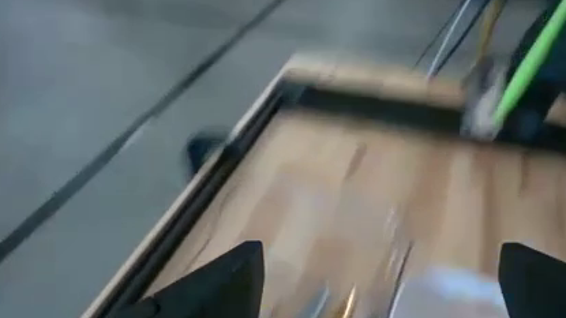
the spot at pixel (81, 74) depth (from camera)	264cm
the spot at pixel (323, 47)-the spot at pixel (113, 164) closer to camera	the spot at pixel (113, 164)
closer to camera (the spot at pixel (17, 116) vs the spot at pixel (491, 205))	the spot at pixel (491, 205)
closer to camera (the spot at pixel (146, 67) vs the spot at pixel (164, 266))	the spot at pixel (164, 266)
the spot at pixel (17, 116) → the spot at pixel (164, 266) length	224cm
